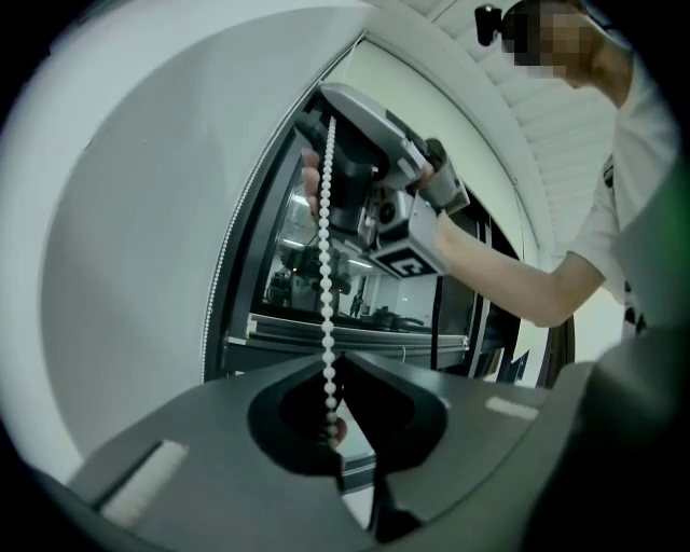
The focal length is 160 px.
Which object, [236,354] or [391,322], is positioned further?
[391,322]

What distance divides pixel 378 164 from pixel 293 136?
319 millimetres

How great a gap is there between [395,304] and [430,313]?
0.15 meters

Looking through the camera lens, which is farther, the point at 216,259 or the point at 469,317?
the point at 469,317

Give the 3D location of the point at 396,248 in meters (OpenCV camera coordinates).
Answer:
(0.040, -0.021, 0.121)

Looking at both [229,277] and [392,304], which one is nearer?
[229,277]

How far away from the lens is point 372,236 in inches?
5.60

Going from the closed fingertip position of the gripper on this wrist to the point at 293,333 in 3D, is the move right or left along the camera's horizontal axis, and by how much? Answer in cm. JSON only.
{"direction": "left", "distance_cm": 10.5}

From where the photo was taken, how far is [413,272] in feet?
0.47

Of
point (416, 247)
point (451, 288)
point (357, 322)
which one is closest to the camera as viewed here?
point (416, 247)

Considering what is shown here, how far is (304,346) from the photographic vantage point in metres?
0.30

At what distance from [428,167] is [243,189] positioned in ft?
0.92

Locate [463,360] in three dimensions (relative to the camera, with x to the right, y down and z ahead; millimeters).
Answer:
(470, 339, 516)

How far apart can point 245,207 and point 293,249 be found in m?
0.12

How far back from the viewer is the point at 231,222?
231 mm

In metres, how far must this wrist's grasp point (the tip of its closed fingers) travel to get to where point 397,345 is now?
0.33

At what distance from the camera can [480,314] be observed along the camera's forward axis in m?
0.52

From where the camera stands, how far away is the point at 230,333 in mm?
243

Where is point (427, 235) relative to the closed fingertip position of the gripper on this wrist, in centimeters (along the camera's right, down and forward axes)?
(5.6, -8.4, 0.5)

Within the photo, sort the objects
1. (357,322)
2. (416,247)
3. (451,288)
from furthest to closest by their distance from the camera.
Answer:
1. (451,288)
2. (357,322)
3. (416,247)

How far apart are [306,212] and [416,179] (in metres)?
0.26

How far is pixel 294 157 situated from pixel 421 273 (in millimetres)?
348

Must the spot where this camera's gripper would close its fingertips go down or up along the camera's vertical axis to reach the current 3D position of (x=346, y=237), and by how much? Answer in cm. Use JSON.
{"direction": "up", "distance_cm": 8.8}

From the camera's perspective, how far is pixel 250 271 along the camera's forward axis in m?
0.26

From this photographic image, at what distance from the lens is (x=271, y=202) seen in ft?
0.92

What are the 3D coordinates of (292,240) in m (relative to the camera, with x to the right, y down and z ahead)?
(-0.104, -0.069, 0.315)

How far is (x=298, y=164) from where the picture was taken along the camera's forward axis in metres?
0.30
